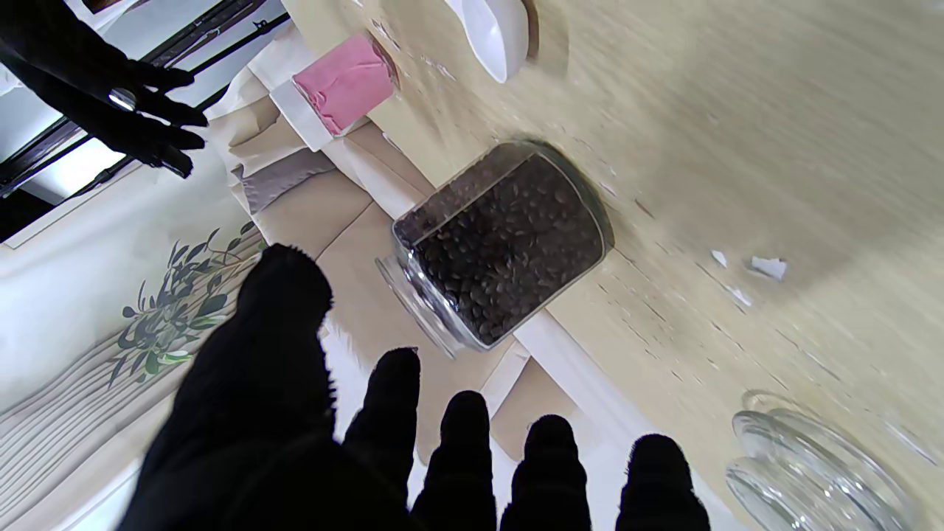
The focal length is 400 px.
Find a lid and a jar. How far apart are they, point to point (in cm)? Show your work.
Lid: pixel (811, 464), depth: about 20.1 cm
Jar: pixel (502, 243), depth: about 25.4 cm
Offset in the image plane: about 19.1 cm
Depth offset = 25.4 - 20.1 = 5.3 cm
Distance = sqrt(offset in the image plane^2 + depth offset^2) = sqrt(19.1^2 + 5.3^2) = 19.8 cm
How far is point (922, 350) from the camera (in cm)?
14.1
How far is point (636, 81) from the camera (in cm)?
17.4
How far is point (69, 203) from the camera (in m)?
1.039
